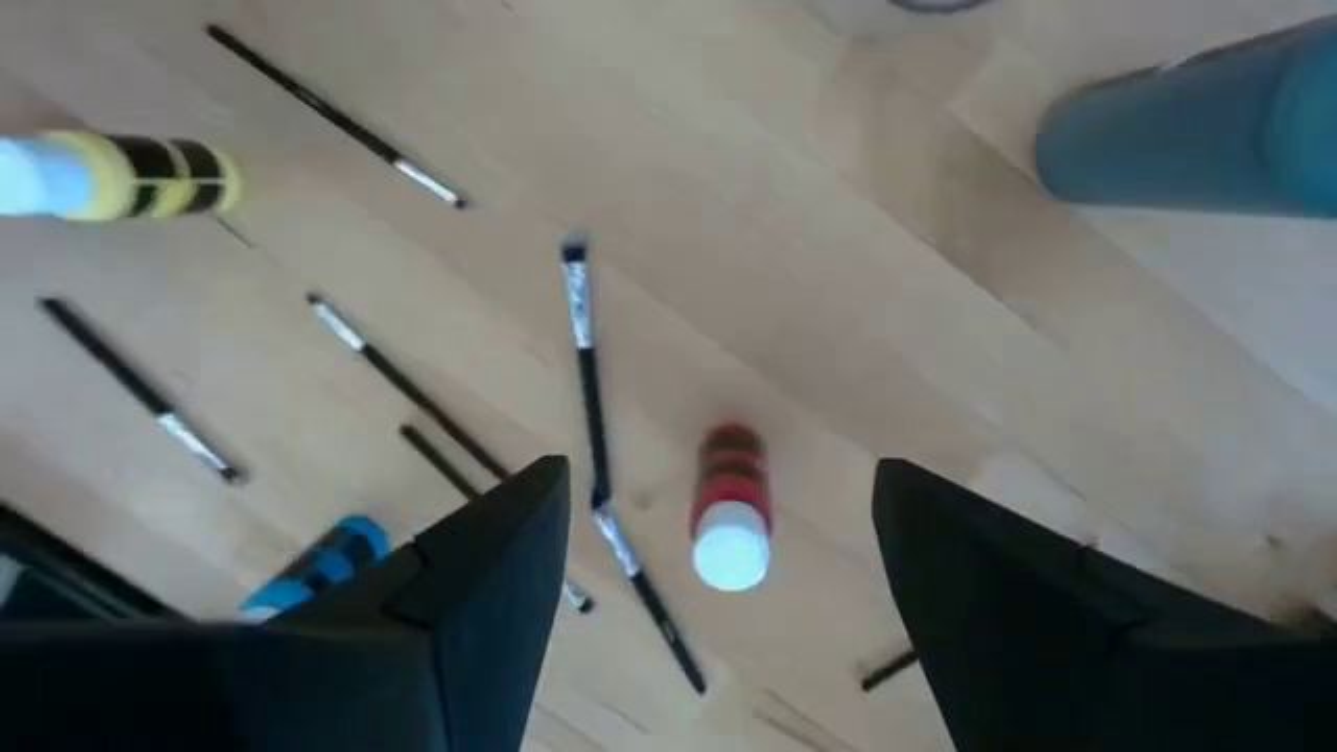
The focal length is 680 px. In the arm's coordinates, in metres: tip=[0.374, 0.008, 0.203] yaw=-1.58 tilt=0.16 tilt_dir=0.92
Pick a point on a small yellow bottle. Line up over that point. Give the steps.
Small yellow bottle: at (80, 176)
Going straight down, the gripper lands at: (747, 289)
Offset right in the image ≈ -0.244 m
Offset up in the image ≈ 0.049 m
Image right, in the arm's axes = (cos(yaw), sin(yaw)) = (cos(-1.58), sin(-1.58)) = (-0.009, -1.000)
Image up, in the arm's axes = (-sin(yaw), cos(yaw)) = (1.000, -0.009)
Move = offset right · image right + offset up · image up = -0.244 · (-0.009, -1.000) + 0.049 · (1.000, -0.009) = (0.051, 0.244) m
Goal = tip + move = (0.374, 0.008) + (0.051, 0.244) = (0.425, 0.252) m
Length of the move = √(0.051² + 0.244²) = 0.249 m
Lined up before the move (within 0.02 m)? 0.249 ≥ 0.02, so no
